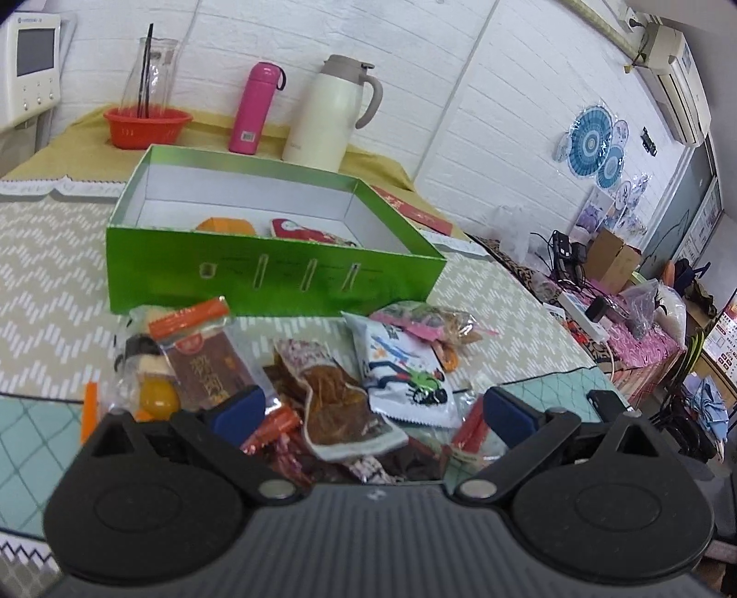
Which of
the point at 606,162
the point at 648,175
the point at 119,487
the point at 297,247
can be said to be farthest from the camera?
the point at 648,175

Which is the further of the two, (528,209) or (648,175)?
(648,175)

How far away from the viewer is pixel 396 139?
80.1 centimetres

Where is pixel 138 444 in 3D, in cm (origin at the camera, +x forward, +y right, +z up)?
(6.2, -5.7, -3.3)

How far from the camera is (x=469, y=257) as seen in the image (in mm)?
574

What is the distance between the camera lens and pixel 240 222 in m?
0.30

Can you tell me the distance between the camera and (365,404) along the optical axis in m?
0.19

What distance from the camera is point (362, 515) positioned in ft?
0.17

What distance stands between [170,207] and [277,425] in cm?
29.9

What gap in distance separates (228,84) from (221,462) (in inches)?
29.95

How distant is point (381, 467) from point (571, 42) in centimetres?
126.5

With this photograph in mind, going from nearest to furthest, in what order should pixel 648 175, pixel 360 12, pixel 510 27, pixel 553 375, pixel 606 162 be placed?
pixel 553 375 → pixel 360 12 → pixel 510 27 → pixel 606 162 → pixel 648 175

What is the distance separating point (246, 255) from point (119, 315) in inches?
4.12

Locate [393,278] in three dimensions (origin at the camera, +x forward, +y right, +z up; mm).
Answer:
(288, 11, 22)

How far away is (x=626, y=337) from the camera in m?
0.95

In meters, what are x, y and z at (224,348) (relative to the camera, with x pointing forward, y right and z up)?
(0.182, -0.089, -0.025)

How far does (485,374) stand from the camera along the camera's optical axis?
0.31 meters

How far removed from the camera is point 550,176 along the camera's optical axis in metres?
1.07

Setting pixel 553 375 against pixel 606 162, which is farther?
pixel 606 162

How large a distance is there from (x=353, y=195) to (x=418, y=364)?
11.26 inches

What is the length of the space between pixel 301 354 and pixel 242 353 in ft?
0.11

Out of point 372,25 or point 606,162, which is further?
point 606,162

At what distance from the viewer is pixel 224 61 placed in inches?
20.53
